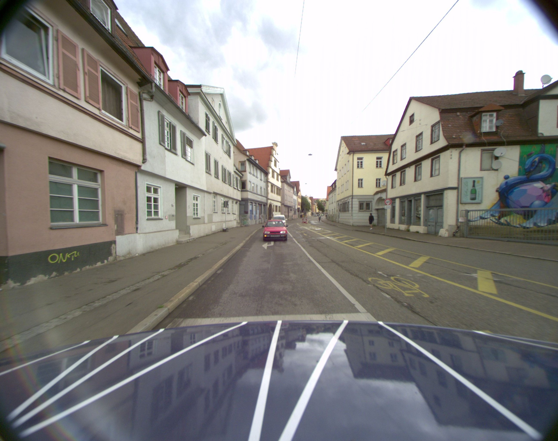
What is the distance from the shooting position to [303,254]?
378 inches

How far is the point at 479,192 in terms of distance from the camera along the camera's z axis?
549 inches

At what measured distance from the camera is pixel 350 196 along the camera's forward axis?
29.5 m

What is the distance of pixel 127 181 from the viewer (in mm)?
7523

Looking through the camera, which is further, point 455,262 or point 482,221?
point 482,221

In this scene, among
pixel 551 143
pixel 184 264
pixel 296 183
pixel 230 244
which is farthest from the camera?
pixel 296 183

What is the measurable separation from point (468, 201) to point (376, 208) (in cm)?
1444

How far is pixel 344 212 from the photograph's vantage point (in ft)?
112

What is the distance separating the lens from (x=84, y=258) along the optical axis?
5850 mm

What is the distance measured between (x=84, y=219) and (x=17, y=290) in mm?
2353

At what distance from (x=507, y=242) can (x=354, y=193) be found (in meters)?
18.2

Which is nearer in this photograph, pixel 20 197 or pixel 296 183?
pixel 20 197

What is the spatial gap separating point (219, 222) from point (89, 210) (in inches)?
491

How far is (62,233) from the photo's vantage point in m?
5.27

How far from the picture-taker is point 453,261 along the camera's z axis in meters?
7.64

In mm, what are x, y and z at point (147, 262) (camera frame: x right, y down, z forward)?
(-5137, 1528, 7612)

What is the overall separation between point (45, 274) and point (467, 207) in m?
21.7

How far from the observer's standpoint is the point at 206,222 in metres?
15.3

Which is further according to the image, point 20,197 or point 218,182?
point 218,182

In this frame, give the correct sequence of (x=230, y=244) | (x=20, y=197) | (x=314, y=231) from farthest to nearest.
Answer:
(x=314, y=231)
(x=230, y=244)
(x=20, y=197)

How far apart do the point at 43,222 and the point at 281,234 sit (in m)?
10.2

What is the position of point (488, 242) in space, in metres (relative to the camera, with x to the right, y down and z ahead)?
(13.87, 1.29, 13.04)

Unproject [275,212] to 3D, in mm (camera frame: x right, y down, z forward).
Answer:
(-1070, -2223, 42515)
